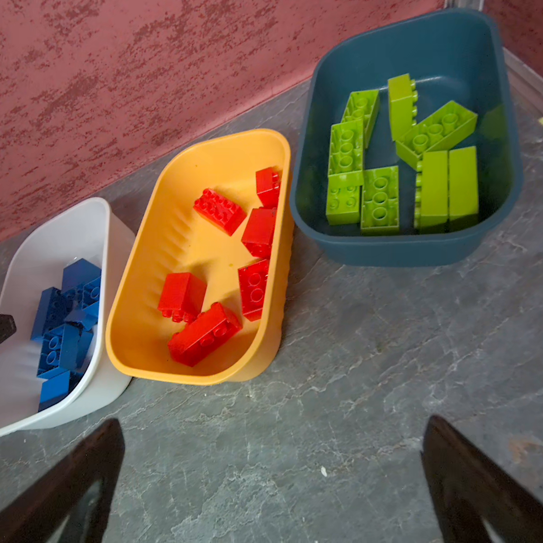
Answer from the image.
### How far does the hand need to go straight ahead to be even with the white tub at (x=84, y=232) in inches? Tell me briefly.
13.5 inches from the fingertips.

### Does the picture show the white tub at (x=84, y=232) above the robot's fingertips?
Yes.

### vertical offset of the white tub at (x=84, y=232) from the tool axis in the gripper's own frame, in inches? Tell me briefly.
Move the gripper 2.7 inches down.

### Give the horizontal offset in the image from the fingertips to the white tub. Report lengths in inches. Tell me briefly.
It comes to 9.9 inches to the left.

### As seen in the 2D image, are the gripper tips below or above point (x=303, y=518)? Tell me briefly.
In the 2D image, the gripper tips are above point (x=303, y=518).

